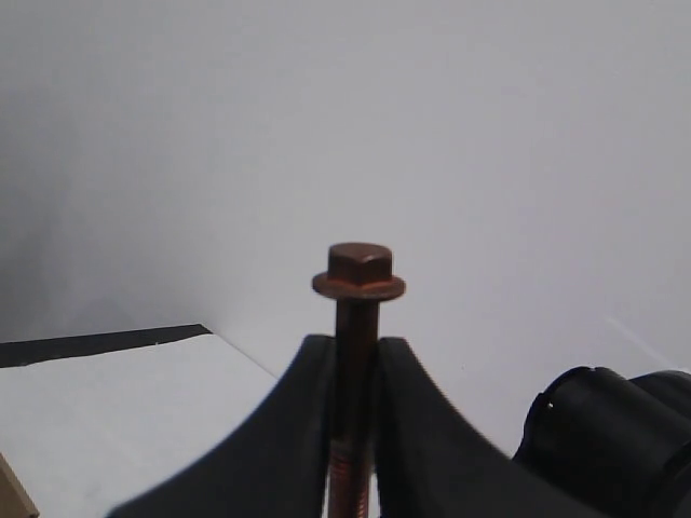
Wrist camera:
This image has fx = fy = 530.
For point (126, 46) versus point (524, 104), the deeper object is point (126, 46).
Point (71, 52) has a depth from the camera of 39.2 in.
The depth of point (52, 281) is 40.0 in.
Measured from the camera, the closer of point (446, 254) and point (230, 232) is point (446, 254).
